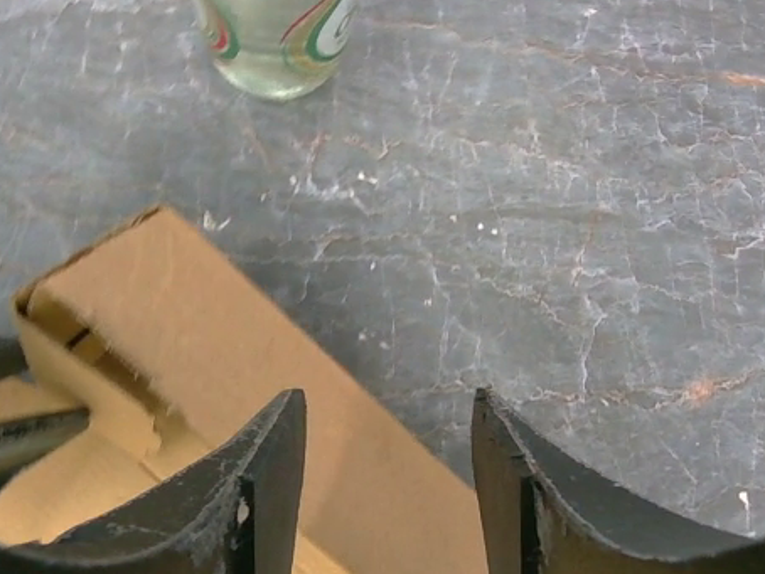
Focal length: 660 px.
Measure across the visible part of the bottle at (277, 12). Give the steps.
Physical size ≈ 5.7 cm
Opposite edges: (197, 12), (353, 12)
Size in pixels = 353 - 197 = 156 px
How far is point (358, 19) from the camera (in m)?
0.315
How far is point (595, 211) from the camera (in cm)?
32.4
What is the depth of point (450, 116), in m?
0.317
